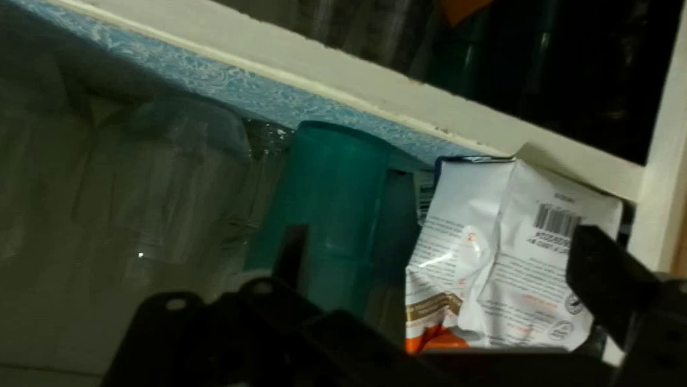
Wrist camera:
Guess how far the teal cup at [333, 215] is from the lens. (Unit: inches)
11.9 in
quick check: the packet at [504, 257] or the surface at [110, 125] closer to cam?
the packet at [504, 257]
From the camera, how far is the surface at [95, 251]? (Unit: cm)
44.6 cm
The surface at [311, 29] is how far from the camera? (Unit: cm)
50.3 cm
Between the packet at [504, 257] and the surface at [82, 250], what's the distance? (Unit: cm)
37.6 cm
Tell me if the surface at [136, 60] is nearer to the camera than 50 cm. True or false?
true
